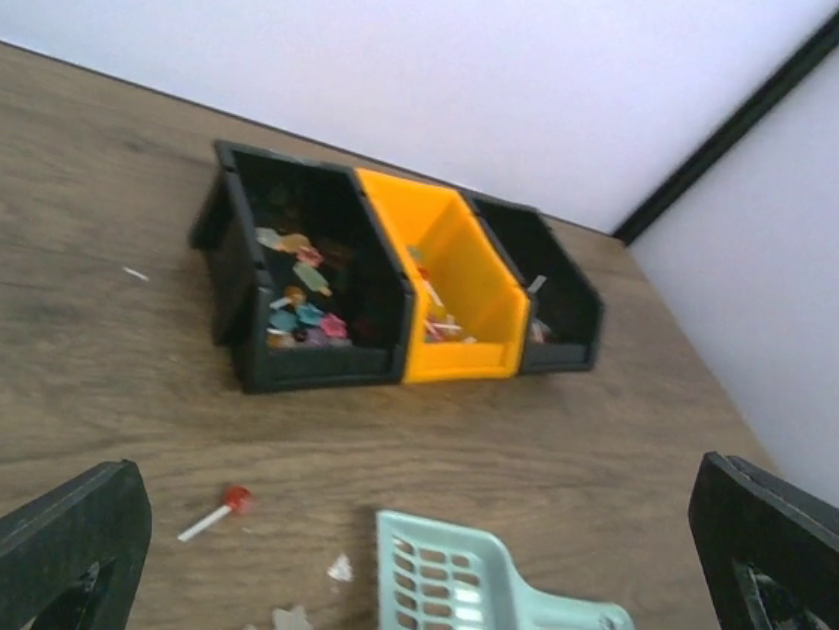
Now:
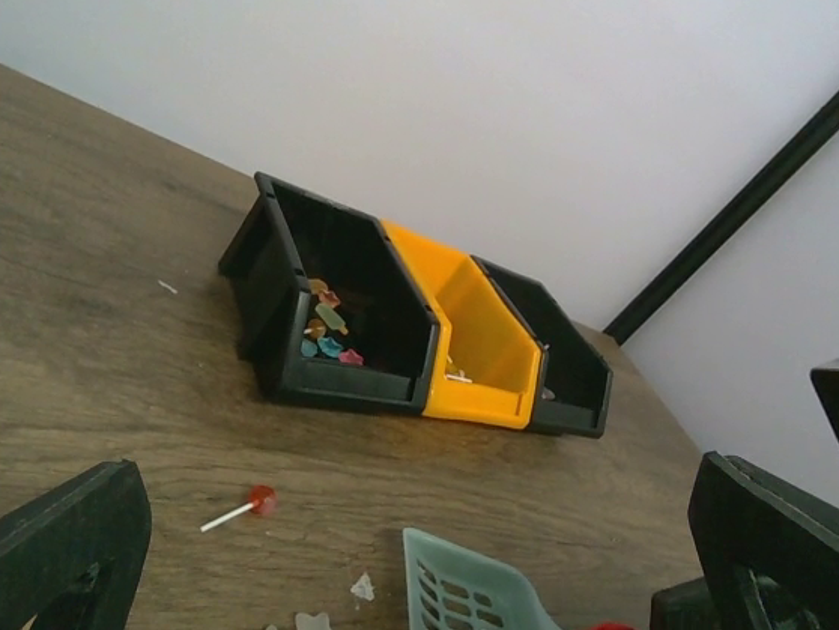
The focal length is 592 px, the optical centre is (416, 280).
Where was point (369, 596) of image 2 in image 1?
[346, 576]
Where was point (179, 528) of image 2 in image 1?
[159, 541]
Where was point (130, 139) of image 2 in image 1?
[85, 93]
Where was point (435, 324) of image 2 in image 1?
[410, 293]
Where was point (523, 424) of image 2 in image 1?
[510, 373]
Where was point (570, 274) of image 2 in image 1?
[575, 180]
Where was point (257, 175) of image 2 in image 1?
[217, 142]
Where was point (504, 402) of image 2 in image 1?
[489, 354]
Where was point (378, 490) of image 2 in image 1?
[358, 464]
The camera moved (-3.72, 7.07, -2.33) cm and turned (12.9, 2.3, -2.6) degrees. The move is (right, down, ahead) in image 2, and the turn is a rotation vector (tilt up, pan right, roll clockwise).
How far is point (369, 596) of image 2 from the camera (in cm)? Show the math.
Match in image 1: (346, 576)
Lens distortion: small
Without the rotation = (346, 576) rotated by (-12.9, -2.3, 2.6) degrees = (290, 765)
Shift in y = 765 − 596 = 169 px
Pixels from centre = 765 − 280 = 485 px
Depth = (focal length × move down − pixels from centre × move ahead) / shift = (592 × 7.07 − 485 × (-2.33)) / 169 = (4185.44 − (-1130.05)) / 169 = 5315.49 / 169 = 31.5 cm
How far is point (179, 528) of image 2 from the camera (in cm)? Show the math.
Match in image 1: (159, 541)
Lens distortion: small
Without the rotation = (159, 541) rotated by (-12.9, -2.3, 2.6) degrees = (75, 714)
Shift in y = 714 − 528 = 186 px
Pixels from centre = 714 − 280 = 434 px
Depth = (focal length × move down − pixels from centre × move ahead) / shift = (592 × 7.07 − 434 × (-2.33)) / 186 = (4185.44 − (-1011.22)) / 186 = 5196.66 / 186 = 27.9 cm
